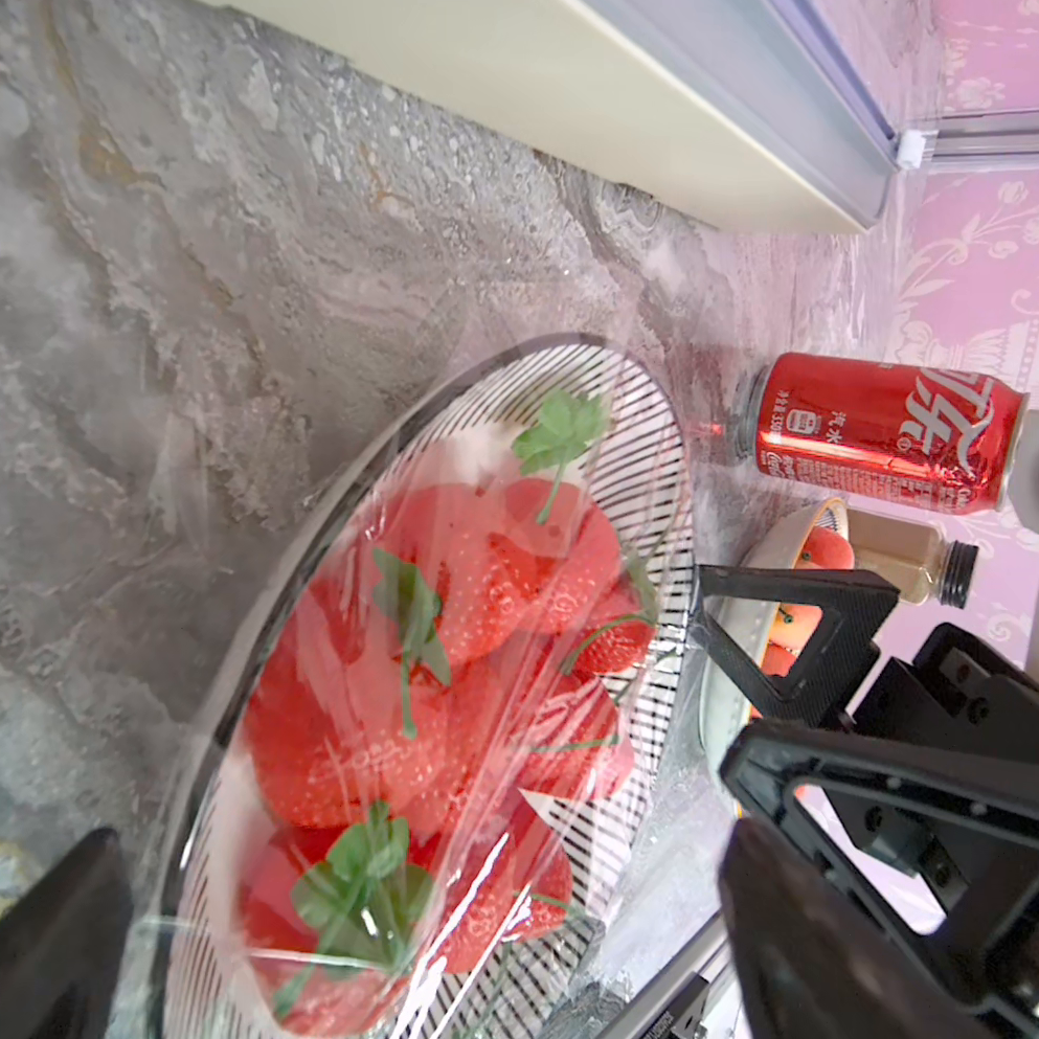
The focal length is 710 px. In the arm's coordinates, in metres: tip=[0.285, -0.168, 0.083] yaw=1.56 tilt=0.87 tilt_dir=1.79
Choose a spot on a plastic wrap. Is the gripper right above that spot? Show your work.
Plastic wrap: at (419, 788)
Going straight down, the gripper lands at: (157, 657)
Gap right in the image ≈ 0.028 m
Gap up in the image ≈ -0.024 m
Image right, in the arm's axes = (cos(yaw), sin(yaw)) = (cos(1.56), sin(1.56)) = (0.011, 1.000)
Image up, in the arm's axes = (-sin(yaw), cos(yaw)) = (-1.000, 0.011)
Move = gap right · image right + gap up · image up = 0.028 · (0.011, 1.000) + (-0.024) · (-1.000, 0.011) = (0.024, 0.028) m
New position = tip + move = (0.285, -0.168) + (0.024, 0.028) = (0.309, -0.140) m
Distance to move = √(0.024² + 0.028²) = 0.037 m
Lined up (within 0.02 m)? 0.037 ≥ 0.02, so no
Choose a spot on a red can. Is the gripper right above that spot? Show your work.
Red can: at (879, 430)
Going straight down, the gripper lands at: (157, 657)
Gap right in the image ≈ 0.337 m
Gap up in the image ≈ -0.012 m (measured parallel to the ground, though from here the point appears above the landing spot)
Image right, in the arm's axes = (cos(yaw), sin(yaw)) = (cos(1.56), sin(1.56)) = (0.011, 1.000)
Image up, in the arm's axes = (-sin(yaw), cos(yaw)) = (-1.000, 0.011)
Move = gap right · image right + gap up · image up = 0.337 · (0.011, 1.000) + (-0.012) · (-1.000, 0.011) = (0.016, 0.337) m
New position = tip + move = (0.285, -0.168) + (0.016, 0.337) = (0.301, 0.169) m
Distance to move = √(0.016² + 0.337²) = 0.337 m
Lined up (within 0.02 m)? 0.337 ≥ 0.02, so no
